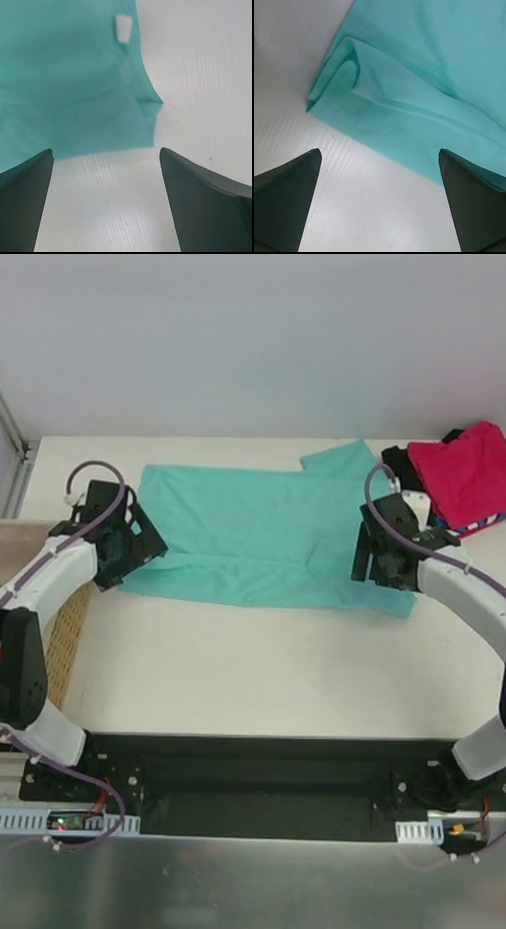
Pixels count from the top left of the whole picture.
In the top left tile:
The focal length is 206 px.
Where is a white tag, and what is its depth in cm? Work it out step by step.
Location: (123, 27)
Edges: (123, 13), (123, 43)
Apparent size = 43 - 13 = 30 px
Actual size ≈ 3.0 cm
Distance from the camera = focal length * actual size / apparent size = 206 * 3.0 / 30 = 20.6 cm
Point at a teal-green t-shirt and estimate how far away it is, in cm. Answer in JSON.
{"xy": [44, 78], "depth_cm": 22.2}
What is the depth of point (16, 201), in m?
0.09
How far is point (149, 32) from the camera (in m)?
0.22
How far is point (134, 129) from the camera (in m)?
0.24
